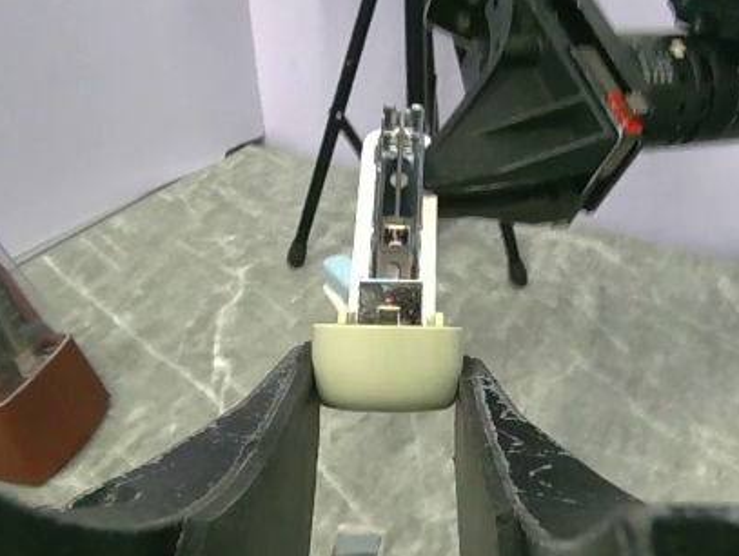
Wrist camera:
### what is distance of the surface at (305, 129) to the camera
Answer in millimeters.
The distance between the lens and the surface at (305, 129) is 972 millimeters.

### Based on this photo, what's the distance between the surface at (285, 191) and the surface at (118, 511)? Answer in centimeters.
The distance of the surface at (285, 191) from the surface at (118, 511) is about 79.7 centimeters.

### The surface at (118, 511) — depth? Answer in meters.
The surface at (118, 511) lies at roughly 0.071 meters from the camera.

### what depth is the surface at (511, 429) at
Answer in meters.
From where the picture was taken, the surface at (511, 429) is about 0.100 meters away.

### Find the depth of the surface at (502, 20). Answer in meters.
The surface at (502, 20) sits 0.310 meters from the camera.

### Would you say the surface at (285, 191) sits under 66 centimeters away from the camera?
No

